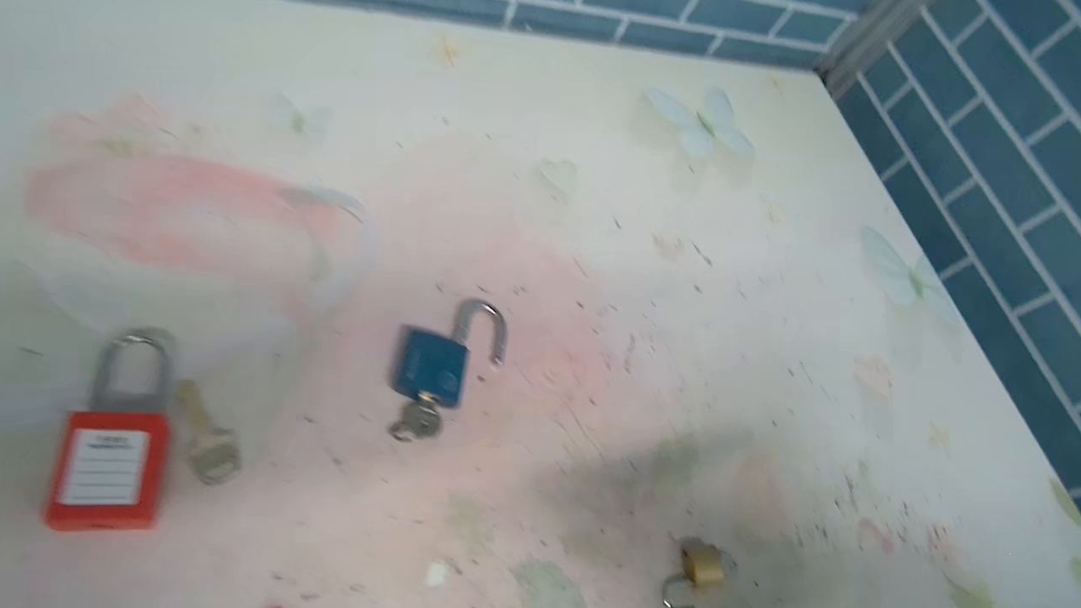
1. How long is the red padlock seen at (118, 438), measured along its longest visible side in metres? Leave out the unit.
0.096
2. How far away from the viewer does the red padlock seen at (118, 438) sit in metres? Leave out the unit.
0.257
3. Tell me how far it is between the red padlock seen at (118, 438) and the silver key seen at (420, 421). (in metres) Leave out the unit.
0.142
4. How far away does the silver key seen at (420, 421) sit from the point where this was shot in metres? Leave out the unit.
0.320
